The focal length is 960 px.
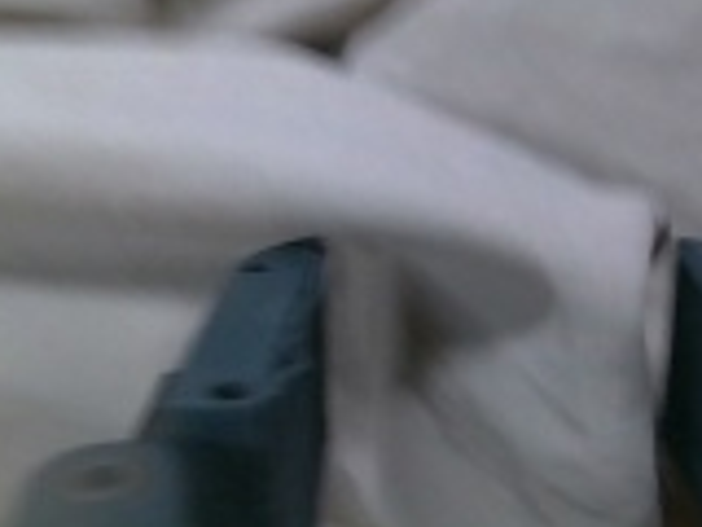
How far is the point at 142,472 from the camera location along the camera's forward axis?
7.0 centimetres

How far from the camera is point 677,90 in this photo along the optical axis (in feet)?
0.52

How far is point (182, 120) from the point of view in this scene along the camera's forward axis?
14.7 centimetres

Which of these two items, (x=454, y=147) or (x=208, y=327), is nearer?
(x=208, y=327)

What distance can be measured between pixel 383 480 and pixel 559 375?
0.03 meters

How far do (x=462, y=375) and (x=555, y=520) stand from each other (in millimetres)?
22

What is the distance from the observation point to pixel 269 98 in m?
0.15

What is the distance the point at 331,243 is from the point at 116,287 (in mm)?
56

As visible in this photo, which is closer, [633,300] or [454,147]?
[633,300]

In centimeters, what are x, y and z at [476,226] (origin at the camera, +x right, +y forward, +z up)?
(1.5, 11.2, 0.4)

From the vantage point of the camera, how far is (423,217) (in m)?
0.12

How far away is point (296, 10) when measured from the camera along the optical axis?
0.680ft

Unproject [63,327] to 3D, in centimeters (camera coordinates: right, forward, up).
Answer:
(-4.9, 16.7, -1.1)

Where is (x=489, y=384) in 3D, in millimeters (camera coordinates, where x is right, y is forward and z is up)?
(17, 114, -14)

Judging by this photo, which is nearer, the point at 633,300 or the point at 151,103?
the point at 633,300

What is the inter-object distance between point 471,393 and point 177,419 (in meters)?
0.05

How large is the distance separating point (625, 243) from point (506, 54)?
6.8 centimetres

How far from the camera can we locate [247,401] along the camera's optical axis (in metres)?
0.07

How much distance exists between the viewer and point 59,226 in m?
0.16

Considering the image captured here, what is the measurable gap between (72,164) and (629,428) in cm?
9.3

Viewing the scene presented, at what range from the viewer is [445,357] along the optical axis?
12.1cm
